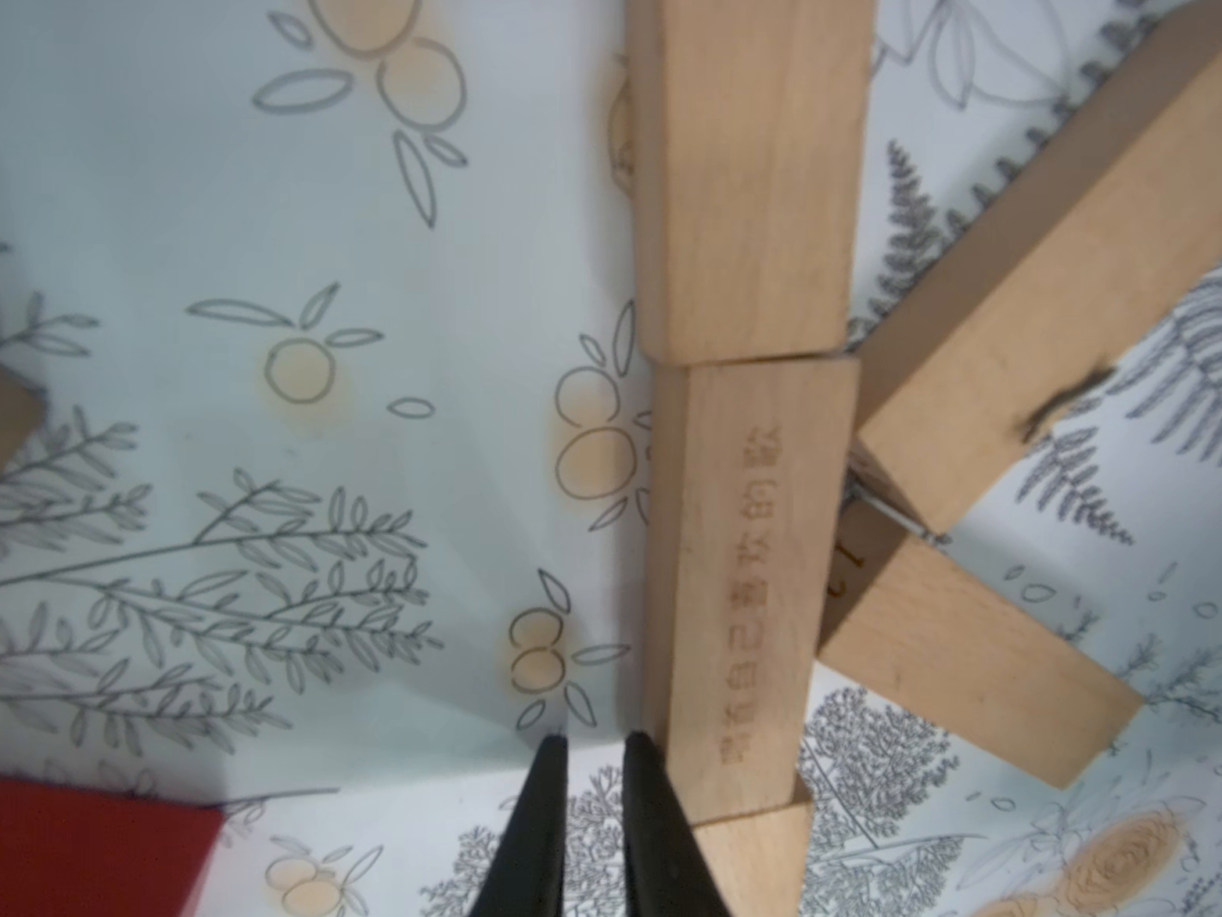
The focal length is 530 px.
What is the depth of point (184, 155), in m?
0.061
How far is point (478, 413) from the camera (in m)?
0.076
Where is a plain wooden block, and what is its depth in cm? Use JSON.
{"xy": [1202, 132], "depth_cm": 6.9}
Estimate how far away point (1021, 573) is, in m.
0.107
